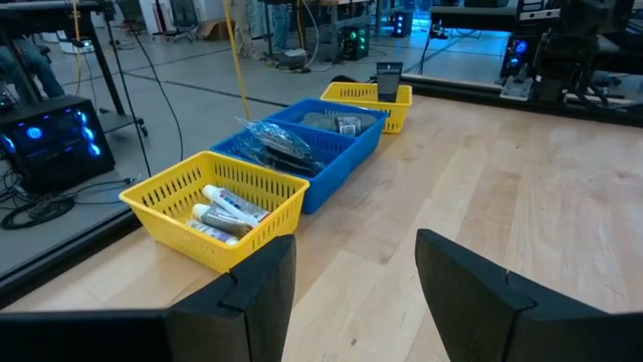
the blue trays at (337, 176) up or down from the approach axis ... down
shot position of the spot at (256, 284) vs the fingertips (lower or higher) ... lower
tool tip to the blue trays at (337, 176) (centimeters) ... 28.6
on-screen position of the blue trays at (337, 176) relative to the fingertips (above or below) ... above
